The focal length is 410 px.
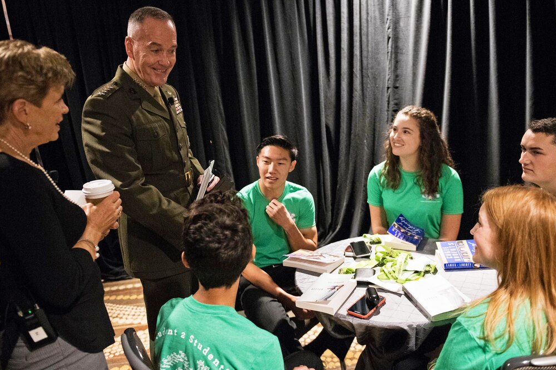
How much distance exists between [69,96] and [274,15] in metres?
2.05

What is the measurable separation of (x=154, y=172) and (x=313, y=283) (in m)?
0.90

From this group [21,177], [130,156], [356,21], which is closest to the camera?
[21,177]

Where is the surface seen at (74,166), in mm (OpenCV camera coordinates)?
(-1930, -177, 3966)

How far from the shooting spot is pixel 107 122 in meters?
1.78

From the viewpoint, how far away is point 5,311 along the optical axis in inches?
42.3

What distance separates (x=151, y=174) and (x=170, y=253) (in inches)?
15.6

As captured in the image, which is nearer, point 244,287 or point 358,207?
point 244,287

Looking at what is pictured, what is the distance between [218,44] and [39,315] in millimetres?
3385

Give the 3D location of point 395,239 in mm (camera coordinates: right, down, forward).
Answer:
(604, 283, 2130)

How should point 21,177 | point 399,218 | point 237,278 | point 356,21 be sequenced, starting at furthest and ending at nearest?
1. point 356,21
2. point 399,218
3. point 237,278
4. point 21,177

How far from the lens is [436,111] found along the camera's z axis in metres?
3.47

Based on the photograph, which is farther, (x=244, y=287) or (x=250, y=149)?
(x=250, y=149)

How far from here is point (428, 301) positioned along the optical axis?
5.17 ft

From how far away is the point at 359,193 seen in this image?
4.17 meters

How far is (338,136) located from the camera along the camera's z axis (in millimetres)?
4237

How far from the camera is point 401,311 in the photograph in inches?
62.5

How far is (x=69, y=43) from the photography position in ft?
12.4

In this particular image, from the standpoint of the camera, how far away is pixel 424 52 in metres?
3.38

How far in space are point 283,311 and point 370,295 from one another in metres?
0.54

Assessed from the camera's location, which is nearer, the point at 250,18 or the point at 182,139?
the point at 182,139

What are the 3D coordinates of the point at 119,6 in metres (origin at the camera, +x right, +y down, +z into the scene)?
(-1.43, -1.61, 3.75)

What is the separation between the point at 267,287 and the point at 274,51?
2.68 metres
